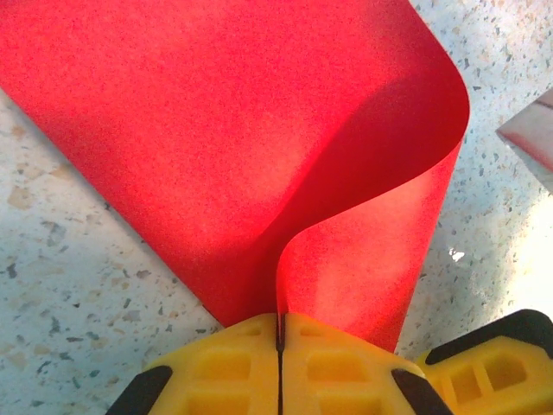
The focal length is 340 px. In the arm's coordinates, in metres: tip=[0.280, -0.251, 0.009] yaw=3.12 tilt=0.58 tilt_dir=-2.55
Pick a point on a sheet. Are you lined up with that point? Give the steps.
Sheet: at (260, 130)
Going straight down, the gripper lands at: (277, 327)
Error right in the image ≈ -0.005 m
Error up in the image ≈ 0.055 m
Image right, in the arm's axes = (cos(yaw), sin(yaw)) = (cos(3.12), sin(3.12)) = (-1.000, 0.022)
Image up, in the arm's axes = (-sin(yaw), cos(yaw)) = (-0.022, -1.000)
Move = error right × image right + error up × image up = -0.005 × (-1.000, 0.022) + 0.055 × (-0.022, -1.000) = (0.004, -0.055) m
Target = tip + move = (0.280, -0.251) + (0.004, -0.055) = (0.284, -0.306) m
Distance to move = √(0.004² + (-0.055)²) = 0.055 m
Lined up (within 0.02 m)? 0.055 ≥ 0.02, so no
